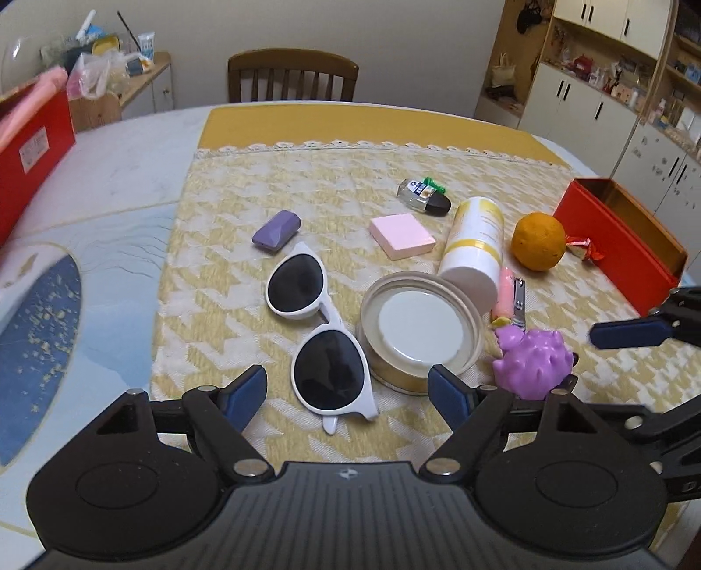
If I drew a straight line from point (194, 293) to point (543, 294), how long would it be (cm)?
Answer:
roughly 28.2 centimeters
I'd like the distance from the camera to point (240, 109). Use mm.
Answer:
Estimated at 448 millimeters.
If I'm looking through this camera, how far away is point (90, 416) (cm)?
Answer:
Roughly 13.9 centimeters.
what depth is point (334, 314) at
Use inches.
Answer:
Roughly 7.2 inches.
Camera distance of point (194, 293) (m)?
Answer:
Close to 0.207 meters.
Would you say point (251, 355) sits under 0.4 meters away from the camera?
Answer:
Yes
